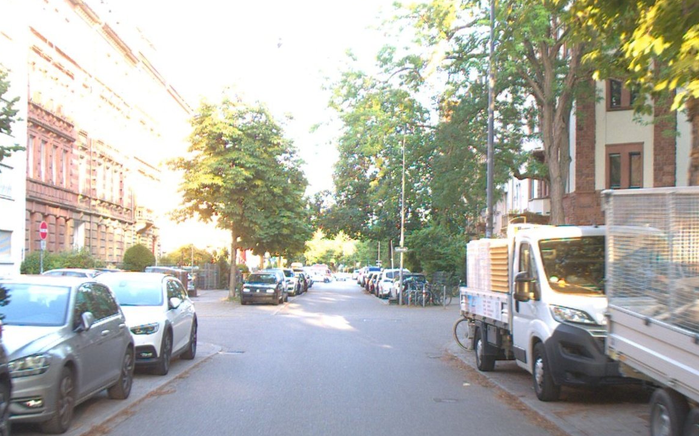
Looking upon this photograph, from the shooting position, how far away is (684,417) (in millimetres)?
7267

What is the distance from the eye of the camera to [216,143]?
46584 mm

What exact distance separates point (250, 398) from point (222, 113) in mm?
35292

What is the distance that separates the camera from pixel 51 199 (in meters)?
50.0

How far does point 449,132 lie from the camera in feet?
150

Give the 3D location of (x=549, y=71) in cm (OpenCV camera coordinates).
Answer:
(854, -596, 4201)

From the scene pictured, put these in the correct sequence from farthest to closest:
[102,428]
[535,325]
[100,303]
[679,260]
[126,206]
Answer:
1. [126,206]
2. [535,325]
3. [100,303]
4. [102,428]
5. [679,260]

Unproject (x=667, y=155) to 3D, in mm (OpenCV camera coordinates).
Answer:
(15500, -2904, 47585)

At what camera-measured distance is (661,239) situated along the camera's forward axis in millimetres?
7484

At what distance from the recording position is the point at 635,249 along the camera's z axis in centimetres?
827

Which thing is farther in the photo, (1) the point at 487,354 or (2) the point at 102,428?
(1) the point at 487,354

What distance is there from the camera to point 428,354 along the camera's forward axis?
758 inches

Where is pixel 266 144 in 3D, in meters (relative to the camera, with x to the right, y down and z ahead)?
(-3.99, -3.35, 47.32)

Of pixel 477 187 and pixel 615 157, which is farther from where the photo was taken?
pixel 615 157

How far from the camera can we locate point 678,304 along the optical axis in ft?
23.6

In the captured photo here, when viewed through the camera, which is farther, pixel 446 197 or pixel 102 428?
pixel 446 197

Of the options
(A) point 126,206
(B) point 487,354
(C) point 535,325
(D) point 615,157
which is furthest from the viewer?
(A) point 126,206

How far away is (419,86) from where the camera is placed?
41994mm

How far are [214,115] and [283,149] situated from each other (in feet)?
14.8

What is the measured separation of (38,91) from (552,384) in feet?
135

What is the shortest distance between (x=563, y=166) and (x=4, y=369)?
37.9 metres

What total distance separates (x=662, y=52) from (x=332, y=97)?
2993cm

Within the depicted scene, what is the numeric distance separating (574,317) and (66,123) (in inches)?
1775
